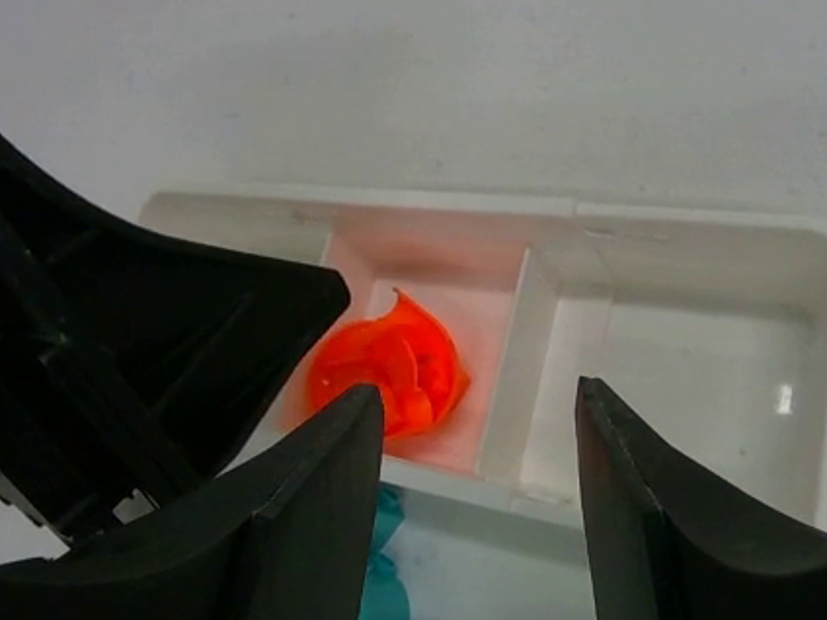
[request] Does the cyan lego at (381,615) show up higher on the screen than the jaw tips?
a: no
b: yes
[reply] a
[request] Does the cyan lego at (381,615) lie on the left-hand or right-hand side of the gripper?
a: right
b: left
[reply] b
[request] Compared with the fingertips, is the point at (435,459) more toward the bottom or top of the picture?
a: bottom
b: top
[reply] a
